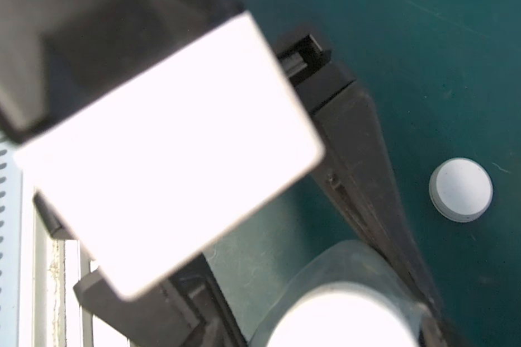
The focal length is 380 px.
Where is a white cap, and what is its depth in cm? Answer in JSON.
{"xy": [459, 187], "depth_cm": 26.2}
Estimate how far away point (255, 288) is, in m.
0.253
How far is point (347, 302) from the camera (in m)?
0.087
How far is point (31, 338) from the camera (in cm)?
24.9
